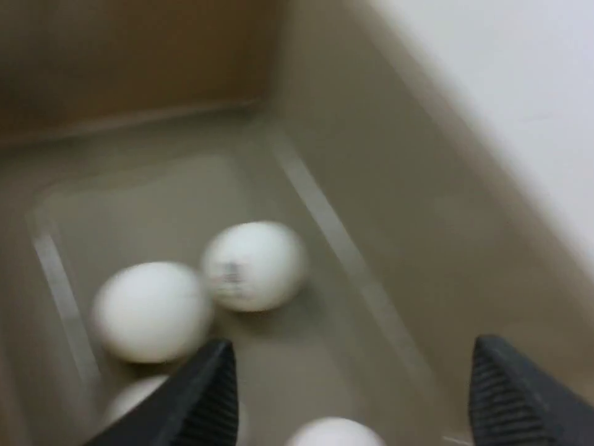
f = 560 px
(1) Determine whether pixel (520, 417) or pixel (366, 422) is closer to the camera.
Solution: pixel (520, 417)
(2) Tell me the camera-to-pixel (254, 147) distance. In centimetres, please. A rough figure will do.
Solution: approximately 32 cm
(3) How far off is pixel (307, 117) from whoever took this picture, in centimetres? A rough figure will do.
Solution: approximately 32 cm
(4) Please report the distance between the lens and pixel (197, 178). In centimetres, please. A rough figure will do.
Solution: approximately 30 cm
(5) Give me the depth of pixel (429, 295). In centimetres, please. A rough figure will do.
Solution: approximately 26 cm
